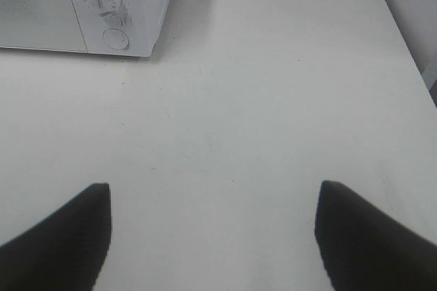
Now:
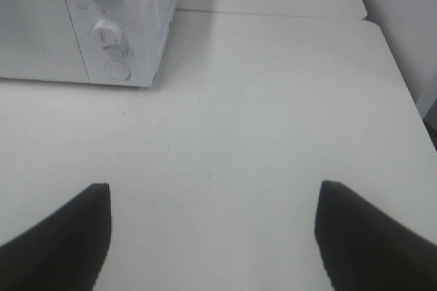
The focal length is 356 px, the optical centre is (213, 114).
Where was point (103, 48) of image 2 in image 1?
[101, 15]
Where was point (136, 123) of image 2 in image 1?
[135, 93]
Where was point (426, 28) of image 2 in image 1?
out of view
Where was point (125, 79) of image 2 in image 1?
[123, 49]
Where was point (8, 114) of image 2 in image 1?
[6, 84]
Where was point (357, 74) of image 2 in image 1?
[361, 46]
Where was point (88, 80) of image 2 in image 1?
[86, 50]
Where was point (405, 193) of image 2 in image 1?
[408, 161]
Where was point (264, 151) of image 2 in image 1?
[265, 121]
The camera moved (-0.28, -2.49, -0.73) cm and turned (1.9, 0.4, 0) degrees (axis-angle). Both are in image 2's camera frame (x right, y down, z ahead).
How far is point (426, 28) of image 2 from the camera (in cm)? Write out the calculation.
Same point in image 1: out of view, so can't triangulate
Depth by eye ≈ 58.3 cm
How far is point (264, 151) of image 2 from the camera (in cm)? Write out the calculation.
Same point in image 1: (265, 121)
Lens distortion: small
With the camera's turn undone = (265, 121) rotated by (-1.9, -0.4, 0) degrees = (263, 133)
Parallax in y = 133 − 151 = -18 px
Pixels from centre = 133 − 114 = 19 px
Depth = (focal length × move down − pixels from centre × move ahead) ÷ parallax = (356 × (-2.49) − 19 × (-0.73)) ÷ (-18) = (-886.44 − (-13.87)) ÷ (-18) = -872.57 ÷ (-18) = 48.5 cm
